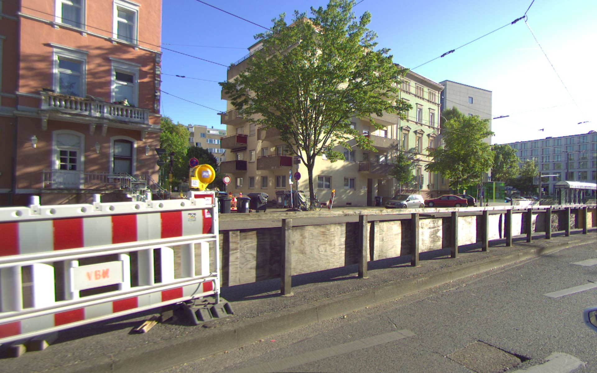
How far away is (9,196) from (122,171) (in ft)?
16.5

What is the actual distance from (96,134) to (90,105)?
1.67 meters

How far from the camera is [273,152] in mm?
27210

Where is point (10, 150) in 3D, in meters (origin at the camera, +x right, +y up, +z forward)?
(-14.53, 1.83, 15.33)

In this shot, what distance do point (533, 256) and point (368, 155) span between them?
88.2ft

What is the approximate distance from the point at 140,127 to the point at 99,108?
2254mm

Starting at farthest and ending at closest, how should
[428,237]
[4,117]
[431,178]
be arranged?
1. [431,178]
2. [4,117]
3. [428,237]

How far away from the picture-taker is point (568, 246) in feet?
28.9

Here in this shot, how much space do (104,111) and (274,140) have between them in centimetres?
1554

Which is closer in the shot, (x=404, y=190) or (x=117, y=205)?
(x=117, y=205)

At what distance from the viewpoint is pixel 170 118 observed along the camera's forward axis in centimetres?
6389

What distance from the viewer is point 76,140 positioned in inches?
652

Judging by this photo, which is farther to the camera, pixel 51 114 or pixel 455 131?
pixel 455 131

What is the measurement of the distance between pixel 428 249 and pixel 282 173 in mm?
22807

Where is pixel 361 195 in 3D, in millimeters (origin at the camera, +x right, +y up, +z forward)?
(6466, -738, 32845)

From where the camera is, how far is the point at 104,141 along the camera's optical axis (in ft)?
56.5

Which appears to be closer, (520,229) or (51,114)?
(520,229)

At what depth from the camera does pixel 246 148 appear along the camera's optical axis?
111 ft

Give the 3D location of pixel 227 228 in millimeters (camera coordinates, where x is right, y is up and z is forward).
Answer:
(-811, -421, 3394)

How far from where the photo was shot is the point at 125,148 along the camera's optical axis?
59.5ft

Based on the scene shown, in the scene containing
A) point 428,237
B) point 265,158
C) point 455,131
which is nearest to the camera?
point 428,237

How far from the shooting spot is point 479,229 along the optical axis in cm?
730

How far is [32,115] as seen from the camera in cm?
1524
